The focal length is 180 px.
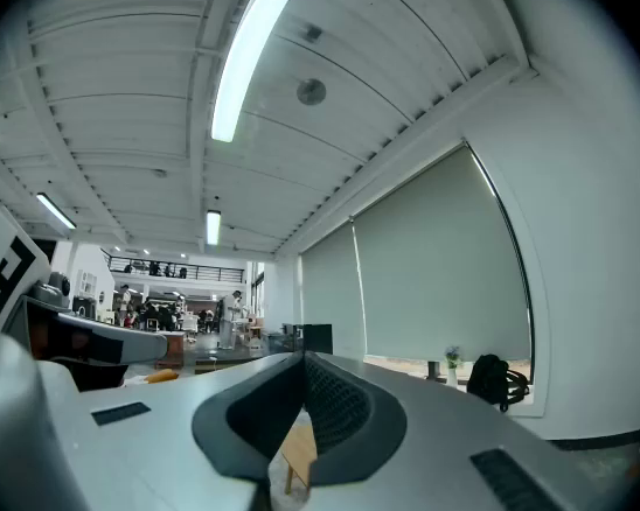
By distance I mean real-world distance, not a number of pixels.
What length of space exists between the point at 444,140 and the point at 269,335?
383.1 centimetres

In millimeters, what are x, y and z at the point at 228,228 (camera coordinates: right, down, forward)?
(-1767, -555, 3145)

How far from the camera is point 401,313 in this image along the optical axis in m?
1.748

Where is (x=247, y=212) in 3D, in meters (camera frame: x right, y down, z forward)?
(-1.214, -0.731, 2.782)

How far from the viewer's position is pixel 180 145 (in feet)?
4.569

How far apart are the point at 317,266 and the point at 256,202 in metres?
1.577

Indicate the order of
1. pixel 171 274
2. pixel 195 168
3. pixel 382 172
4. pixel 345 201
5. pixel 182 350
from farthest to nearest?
pixel 171 274 > pixel 182 350 > pixel 345 201 > pixel 382 172 > pixel 195 168

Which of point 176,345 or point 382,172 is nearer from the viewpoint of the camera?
point 382,172

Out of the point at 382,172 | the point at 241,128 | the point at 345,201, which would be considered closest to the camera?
the point at 241,128

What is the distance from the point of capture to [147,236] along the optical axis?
287.0cm

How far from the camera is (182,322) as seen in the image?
4.079 m

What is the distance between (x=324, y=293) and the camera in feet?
9.910

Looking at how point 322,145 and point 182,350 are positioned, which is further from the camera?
point 182,350

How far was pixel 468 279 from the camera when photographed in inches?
48.90

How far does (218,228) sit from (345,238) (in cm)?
197.7

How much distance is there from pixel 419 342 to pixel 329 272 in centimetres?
176.2

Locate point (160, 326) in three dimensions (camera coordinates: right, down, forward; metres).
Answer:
(-3.779, 1.628, 3.033)

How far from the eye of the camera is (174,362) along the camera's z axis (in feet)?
8.417

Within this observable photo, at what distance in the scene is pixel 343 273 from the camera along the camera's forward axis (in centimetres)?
264.7

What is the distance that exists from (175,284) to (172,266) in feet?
1.923

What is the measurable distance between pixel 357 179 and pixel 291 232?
6.263 feet

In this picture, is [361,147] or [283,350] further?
[283,350]

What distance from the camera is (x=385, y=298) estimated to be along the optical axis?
6.375ft
